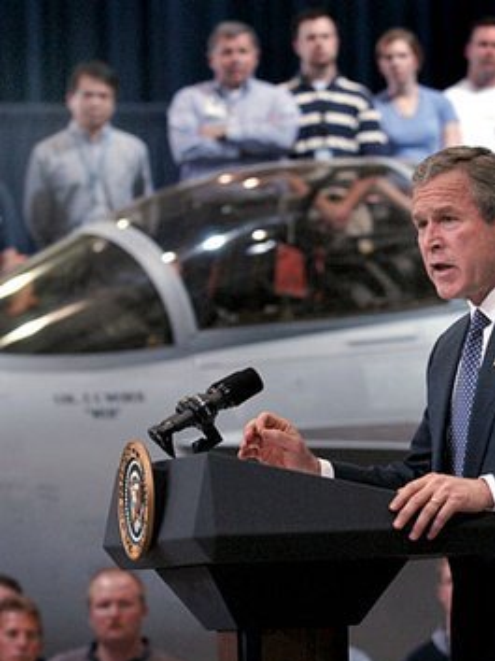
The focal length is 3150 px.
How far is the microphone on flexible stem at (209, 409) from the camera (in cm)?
477.8
